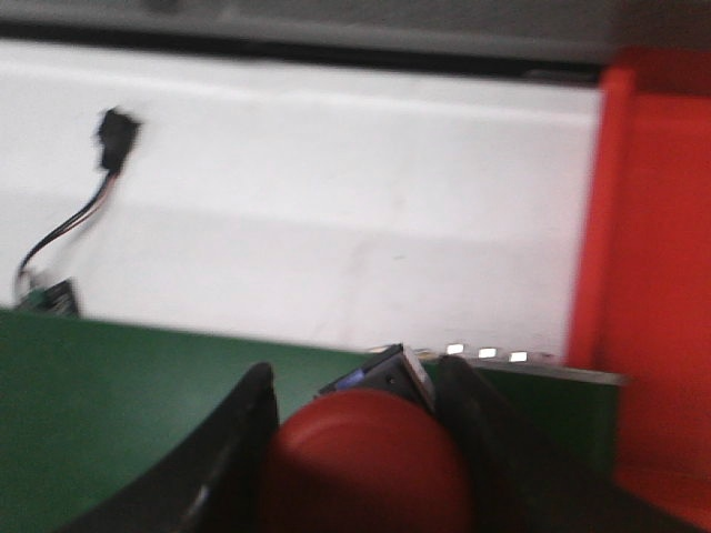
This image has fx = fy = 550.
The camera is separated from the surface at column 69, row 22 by 380 mm.
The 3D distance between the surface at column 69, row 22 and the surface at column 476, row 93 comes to 281 mm.
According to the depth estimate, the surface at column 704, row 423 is 278 mm from the camera.
